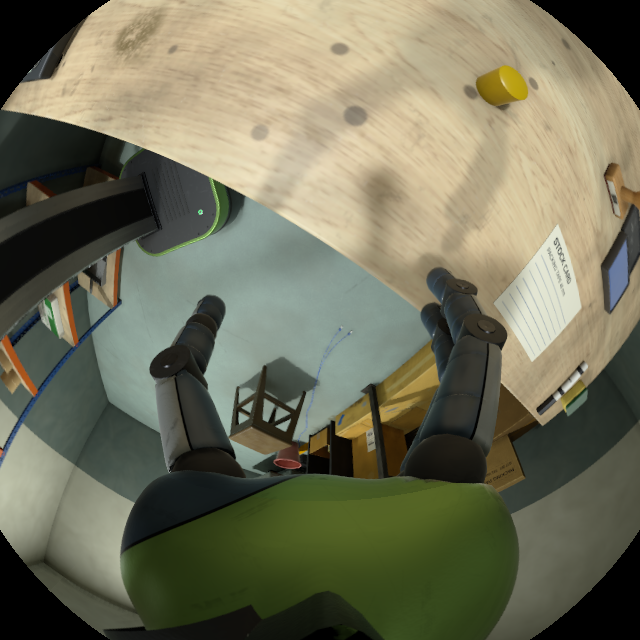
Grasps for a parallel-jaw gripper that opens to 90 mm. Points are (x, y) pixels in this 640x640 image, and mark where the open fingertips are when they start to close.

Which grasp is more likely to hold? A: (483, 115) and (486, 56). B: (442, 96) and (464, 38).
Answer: A

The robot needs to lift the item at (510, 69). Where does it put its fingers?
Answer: [[474, 60], [511, 118]]

